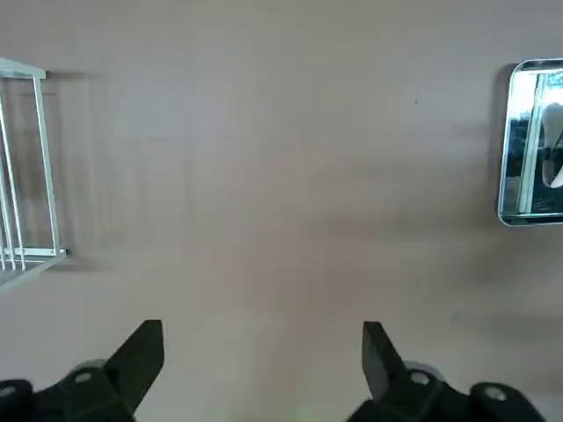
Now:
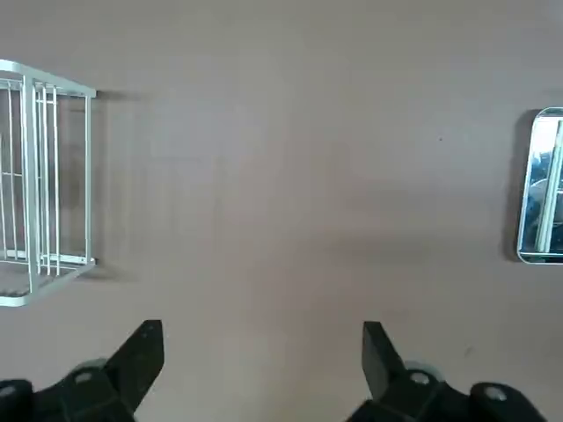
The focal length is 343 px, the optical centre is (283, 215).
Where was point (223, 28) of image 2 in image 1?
out of view
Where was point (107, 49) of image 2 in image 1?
[51, 24]
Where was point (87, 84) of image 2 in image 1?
[33, 65]
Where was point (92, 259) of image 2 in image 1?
[62, 251]
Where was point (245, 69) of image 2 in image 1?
[204, 38]
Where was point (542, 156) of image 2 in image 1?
[521, 113]
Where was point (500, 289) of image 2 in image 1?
[483, 254]
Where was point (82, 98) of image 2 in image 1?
[30, 80]
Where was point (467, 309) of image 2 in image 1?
[450, 276]
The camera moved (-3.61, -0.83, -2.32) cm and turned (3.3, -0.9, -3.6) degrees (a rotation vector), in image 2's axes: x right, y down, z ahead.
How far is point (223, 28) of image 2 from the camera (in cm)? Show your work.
Same point in image 1: out of view, so can't triangulate
Estimated depth ≈ 55.9 cm
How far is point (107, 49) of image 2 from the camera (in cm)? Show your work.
Same point in image 1: (51, 24)
Lens distortion: small
With the camera's turn undone = (51, 24) rotated by (-3.3, 0.9, 3.6) degrees = (77, 38)
Parallax in x = 77 - 107 = -30 px
Pixels from centre = 77 - 283 = -206 px
Depth = (focal length × move right - pixels from centre × move ahead) / parallax = (343 × (-3.61) - (-206) × (-2.32)) / (-30) = (-1238.23 - 477.92) / (-30) = -1716.15 / (-30) = 57.2 cm
